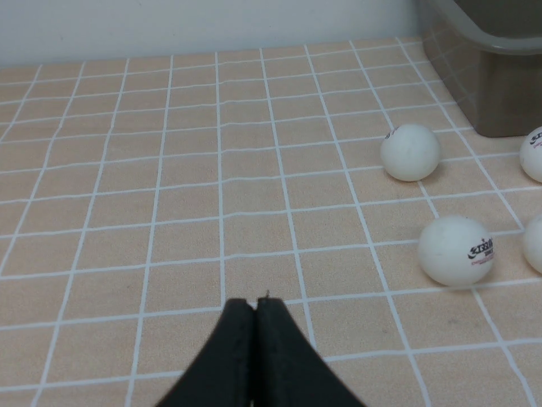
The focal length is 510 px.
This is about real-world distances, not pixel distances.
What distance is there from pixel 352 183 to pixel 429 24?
0.644 feet

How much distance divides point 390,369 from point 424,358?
0.019 metres

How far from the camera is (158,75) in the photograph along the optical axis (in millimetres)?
520

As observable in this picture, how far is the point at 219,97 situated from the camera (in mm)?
479

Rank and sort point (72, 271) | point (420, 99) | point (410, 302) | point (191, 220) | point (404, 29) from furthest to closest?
point (404, 29) → point (420, 99) → point (191, 220) → point (72, 271) → point (410, 302)

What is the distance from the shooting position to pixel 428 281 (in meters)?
0.303

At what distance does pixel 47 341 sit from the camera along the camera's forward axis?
0.926ft

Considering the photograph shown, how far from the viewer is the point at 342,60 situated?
1.710 feet

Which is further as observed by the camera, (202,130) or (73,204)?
(202,130)

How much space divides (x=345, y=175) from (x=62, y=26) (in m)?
0.359

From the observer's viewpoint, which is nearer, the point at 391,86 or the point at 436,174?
the point at 436,174

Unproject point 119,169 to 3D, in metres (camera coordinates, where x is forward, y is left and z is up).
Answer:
(0.401, 0.120, 0.027)

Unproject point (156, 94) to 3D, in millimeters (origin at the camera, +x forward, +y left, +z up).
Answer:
(489, 110, 105)

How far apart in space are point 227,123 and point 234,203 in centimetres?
10.7

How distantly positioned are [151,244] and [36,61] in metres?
0.344

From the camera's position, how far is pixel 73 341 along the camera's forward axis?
282 mm

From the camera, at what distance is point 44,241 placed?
34.3 cm

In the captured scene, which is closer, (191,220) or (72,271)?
(72,271)

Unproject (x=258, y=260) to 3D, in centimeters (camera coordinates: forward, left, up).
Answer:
(32.1, 0.8, -3.6)

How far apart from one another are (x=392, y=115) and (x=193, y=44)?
244mm

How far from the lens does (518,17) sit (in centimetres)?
52.5

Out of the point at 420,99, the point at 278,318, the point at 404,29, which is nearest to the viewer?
the point at 278,318

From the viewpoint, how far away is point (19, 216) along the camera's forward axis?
1.193 feet
